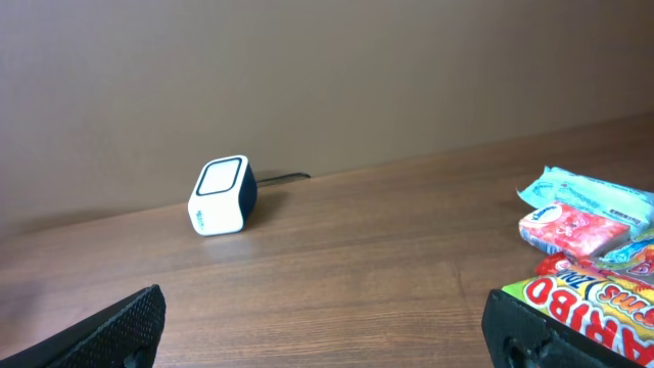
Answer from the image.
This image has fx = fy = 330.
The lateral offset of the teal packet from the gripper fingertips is twelve inches to the right.
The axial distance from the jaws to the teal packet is nine inches.
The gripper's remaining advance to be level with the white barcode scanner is fifteen inches.
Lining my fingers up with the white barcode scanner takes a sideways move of six inches to the left.
